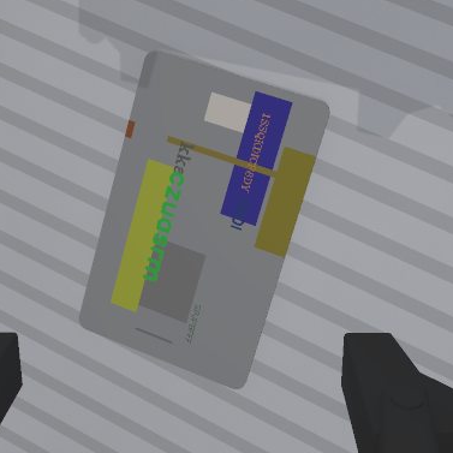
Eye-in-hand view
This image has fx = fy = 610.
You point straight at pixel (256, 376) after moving 14 mm right and 43 mm down.
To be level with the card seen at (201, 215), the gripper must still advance 67 mm.
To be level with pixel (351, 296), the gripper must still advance 54 mm.
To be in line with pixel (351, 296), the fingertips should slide 40 mm right.
